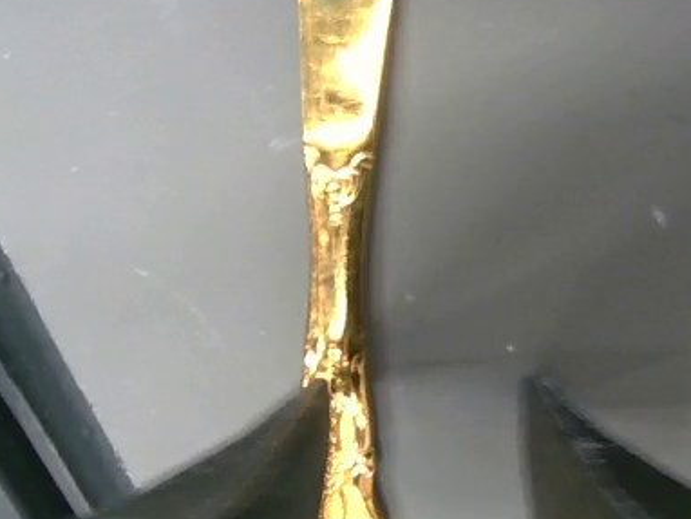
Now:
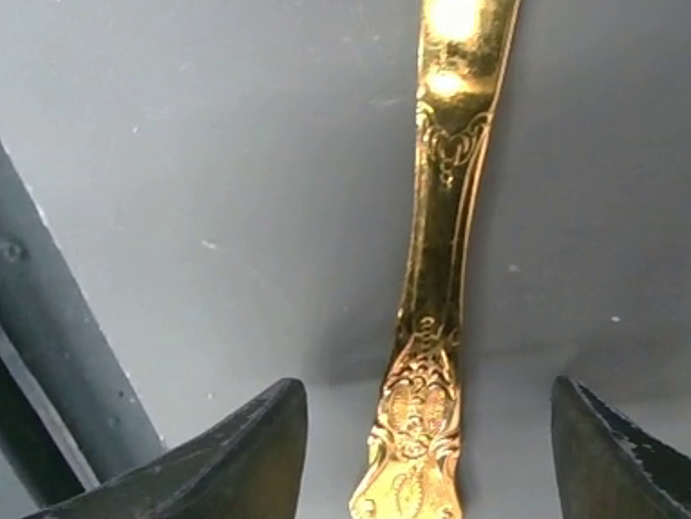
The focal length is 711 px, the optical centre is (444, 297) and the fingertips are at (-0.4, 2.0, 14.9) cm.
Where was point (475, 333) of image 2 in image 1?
[378, 359]
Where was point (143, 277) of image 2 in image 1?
[91, 301]
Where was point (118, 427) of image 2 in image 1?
[91, 437]
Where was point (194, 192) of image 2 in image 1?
[125, 225]
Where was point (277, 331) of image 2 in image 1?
[204, 352]
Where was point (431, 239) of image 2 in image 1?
[327, 270]
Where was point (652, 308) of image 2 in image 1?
[543, 337]
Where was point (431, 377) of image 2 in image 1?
[340, 399]
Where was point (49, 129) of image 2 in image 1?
[5, 170]
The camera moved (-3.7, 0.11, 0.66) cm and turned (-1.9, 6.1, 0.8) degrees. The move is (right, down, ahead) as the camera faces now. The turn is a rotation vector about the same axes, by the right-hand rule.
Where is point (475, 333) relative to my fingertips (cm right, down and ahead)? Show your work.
Same point in image 1: (378, 359)
Lens distortion: small
With the camera's turn undone = (378, 359) rotated by (1.9, -6.1, -0.8) degrees = (302, 338)
Parallax in x = 302 - 475 = -173 px
Pixels from centre = 302 - 444 = -142 px
Depth = (focal length · move right - pixels from centre · move ahead) / parallax = (711 · (-3.7) - (-142) · 0.66) / (-173) = (-2630.7 - (-93.72)) / (-173) = -2536.98 / (-173) = 14.7 cm
Right of the camera = (x - centre x) · depth / focal length = (475 - 444) · 14.7 / 711 = 0.6 cm
Down from the camera = (y - centre y) · depth / focal length = (333 - 297) · 14.7 / 711 = 0.7 cm
Offset = (right, down, depth) - fingertips = (0.6, 0.7, 14.7) - (-0.4, 2.0, 14.9) = (1.0, -1.3, -0.2) cm
Would closing now pinch that exact spot? maybe
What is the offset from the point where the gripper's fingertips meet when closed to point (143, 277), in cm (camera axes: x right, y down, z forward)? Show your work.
Same point in image 1: (91, 301)
Lens distortion: small
With the camera's turn undone = (91, 301) rotated by (1.9, -6.1, -0.8) degrees = (-9, 283)
Parallax in x = -9 - 143 = -152 px
Pixels from centre = -9 - 444 = -453 px
Depth = (focal length · move right - pixels from centre · move ahead) / parallax = (711 · (-3.7) - (-453) · 0.66) / (-152) = (-2630.7 - (-298.98)) / (-152) = -2331.72 / (-152) = 15.3 cm
Right of the camera = (x - centre x) · depth / focal length = (143 - 444) · 15.3 / 711 = -6.5 cm
Down from the camera = (y - centre y) · depth / focal length = (277 - 297) · 15.3 / 711 = -0.4 cm
Offset = (right, down, depth) - fingertips = (-6.5, -0.4, 15.3) - (-0.4, 2.0, 14.9) = (-6.1, -2.4, 0.4) cm
Would closing now pinch that exact spot? no
